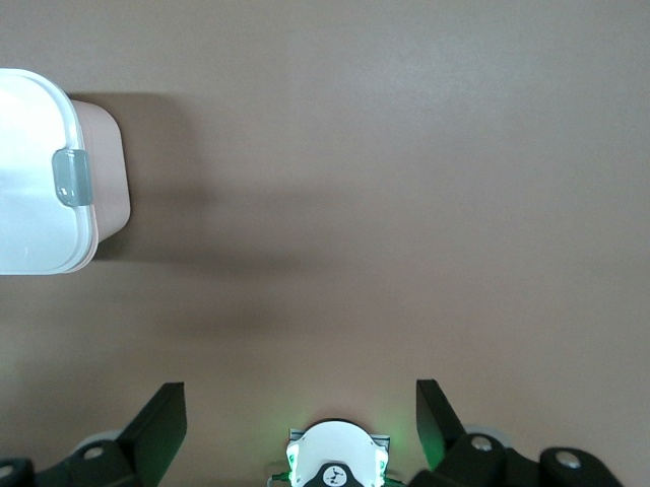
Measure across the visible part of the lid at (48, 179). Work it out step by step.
Actual size ≈ 23.0 cm
Endpoints: (48, 81), (48, 273)
Size in pixels = 273 − 81 = 192 px
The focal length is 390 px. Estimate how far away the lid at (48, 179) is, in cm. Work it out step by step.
Depth = focal length × actual size ÷ size in pixels = 390 × 23.0 ÷ 192 = 46.7 cm
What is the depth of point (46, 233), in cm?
47.5
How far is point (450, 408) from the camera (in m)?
0.12
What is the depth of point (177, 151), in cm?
59.6
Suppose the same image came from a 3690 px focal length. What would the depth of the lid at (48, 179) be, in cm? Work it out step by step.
Depth = focal length × actual size ÷ size in pixels = 3690 × 23.0 ÷ 192 = 442.0 cm
